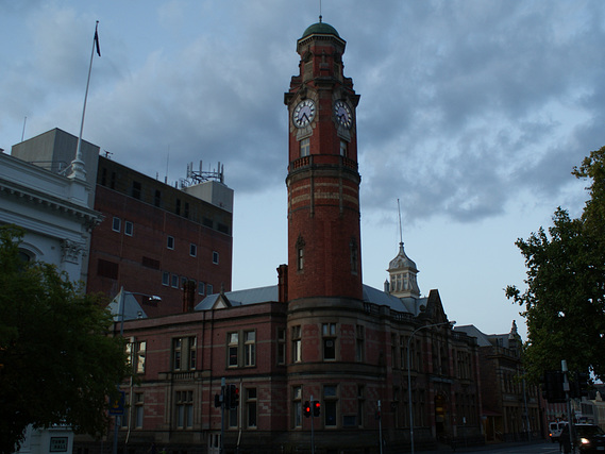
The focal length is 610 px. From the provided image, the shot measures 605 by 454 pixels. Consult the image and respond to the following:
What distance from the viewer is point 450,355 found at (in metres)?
60.7

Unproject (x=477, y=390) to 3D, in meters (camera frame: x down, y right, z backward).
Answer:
(17.60, 18.85, -65.57)

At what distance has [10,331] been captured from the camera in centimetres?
1873

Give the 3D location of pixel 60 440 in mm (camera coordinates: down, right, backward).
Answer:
(10781, -12225, -31204)

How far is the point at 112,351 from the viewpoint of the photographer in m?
22.9

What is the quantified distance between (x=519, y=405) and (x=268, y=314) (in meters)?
48.4

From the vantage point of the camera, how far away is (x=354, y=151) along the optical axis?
49675 mm

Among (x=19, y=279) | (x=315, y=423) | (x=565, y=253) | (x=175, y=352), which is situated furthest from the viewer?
(x=175, y=352)

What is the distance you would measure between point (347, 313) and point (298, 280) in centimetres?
435

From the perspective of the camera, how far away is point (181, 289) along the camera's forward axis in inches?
3059

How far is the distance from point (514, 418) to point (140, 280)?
4904 centimetres

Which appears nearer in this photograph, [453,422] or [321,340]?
[321,340]

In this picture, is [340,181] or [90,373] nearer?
[90,373]

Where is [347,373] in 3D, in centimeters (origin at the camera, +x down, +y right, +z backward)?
(1027, 313, -4288)

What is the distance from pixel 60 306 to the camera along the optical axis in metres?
21.1

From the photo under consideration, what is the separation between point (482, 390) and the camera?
7569 centimetres

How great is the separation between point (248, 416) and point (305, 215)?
602 inches

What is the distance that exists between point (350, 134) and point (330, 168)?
4661 mm

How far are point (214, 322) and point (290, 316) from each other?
7.06m

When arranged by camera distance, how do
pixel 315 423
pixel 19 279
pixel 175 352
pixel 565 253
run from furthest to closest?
pixel 175 352, pixel 315 423, pixel 565 253, pixel 19 279

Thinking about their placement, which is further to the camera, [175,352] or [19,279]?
[175,352]

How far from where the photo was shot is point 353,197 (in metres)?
47.3

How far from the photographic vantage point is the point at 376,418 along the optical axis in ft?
137
